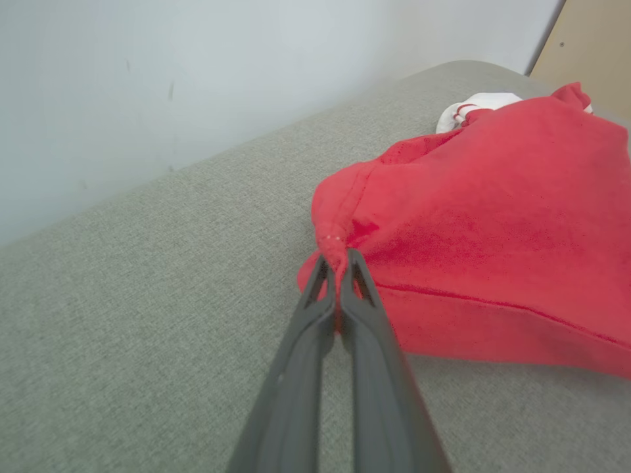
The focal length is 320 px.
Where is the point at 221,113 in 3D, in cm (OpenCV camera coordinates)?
(-12.2, -16.1, 43.5)

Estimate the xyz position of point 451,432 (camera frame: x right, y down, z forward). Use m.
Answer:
(0.065, 0.094, 0.143)

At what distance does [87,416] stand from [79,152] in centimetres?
30.7

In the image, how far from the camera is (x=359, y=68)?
548 mm

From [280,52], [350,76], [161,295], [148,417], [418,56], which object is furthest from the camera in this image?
[418,56]

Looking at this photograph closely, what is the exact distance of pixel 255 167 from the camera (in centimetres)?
29.4

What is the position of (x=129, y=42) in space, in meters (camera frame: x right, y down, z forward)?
(-0.184, -0.194, 0.330)

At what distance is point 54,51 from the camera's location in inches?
11.65

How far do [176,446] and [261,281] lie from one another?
0.093m

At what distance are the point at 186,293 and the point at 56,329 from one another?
0.218ft

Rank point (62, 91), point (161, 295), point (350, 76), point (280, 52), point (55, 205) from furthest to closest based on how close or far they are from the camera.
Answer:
point (350, 76) → point (280, 52) → point (55, 205) → point (62, 91) → point (161, 295)

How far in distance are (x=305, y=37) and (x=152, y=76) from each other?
0.217 m

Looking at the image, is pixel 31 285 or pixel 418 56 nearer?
pixel 31 285

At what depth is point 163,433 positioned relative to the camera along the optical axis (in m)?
0.136

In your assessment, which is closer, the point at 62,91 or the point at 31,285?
the point at 31,285

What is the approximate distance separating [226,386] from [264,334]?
3.2cm

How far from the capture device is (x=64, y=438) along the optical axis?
0.133 metres

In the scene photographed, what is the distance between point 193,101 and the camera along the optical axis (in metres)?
0.403

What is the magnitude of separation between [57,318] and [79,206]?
25.4 cm

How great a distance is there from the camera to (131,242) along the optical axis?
0.722 feet

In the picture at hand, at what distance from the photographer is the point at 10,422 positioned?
0.136 metres

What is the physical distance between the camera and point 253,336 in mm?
171

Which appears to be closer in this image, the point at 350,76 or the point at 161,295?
the point at 161,295
